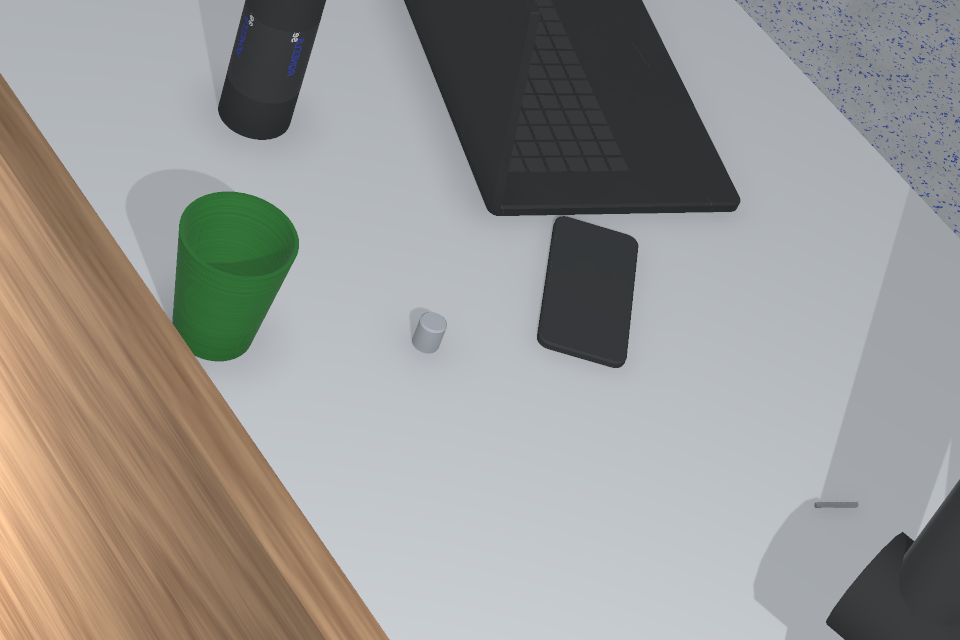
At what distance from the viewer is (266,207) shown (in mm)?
1562

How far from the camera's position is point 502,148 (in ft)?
5.618

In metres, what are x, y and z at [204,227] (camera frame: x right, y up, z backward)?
(-0.198, 0.066, -1.567)

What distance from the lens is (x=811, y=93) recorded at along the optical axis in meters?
2.003

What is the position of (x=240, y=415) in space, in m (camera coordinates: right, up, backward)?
(-0.171, -0.068, -1.557)

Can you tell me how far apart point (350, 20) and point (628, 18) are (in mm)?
264

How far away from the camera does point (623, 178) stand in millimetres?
1830

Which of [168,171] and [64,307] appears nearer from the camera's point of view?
[64,307]

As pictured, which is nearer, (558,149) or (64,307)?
(64,307)

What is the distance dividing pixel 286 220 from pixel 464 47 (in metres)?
0.293

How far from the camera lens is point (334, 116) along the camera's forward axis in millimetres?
1800

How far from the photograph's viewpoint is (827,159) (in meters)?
1.944

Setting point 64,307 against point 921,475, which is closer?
point 64,307

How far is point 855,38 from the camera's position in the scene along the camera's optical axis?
10.745ft

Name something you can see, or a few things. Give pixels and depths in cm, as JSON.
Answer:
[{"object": "cylinder", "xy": [429, 332], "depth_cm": 163.0}]

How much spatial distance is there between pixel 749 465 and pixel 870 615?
358 millimetres

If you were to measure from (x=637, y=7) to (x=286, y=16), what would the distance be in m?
0.447

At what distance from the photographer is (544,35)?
6.337 ft
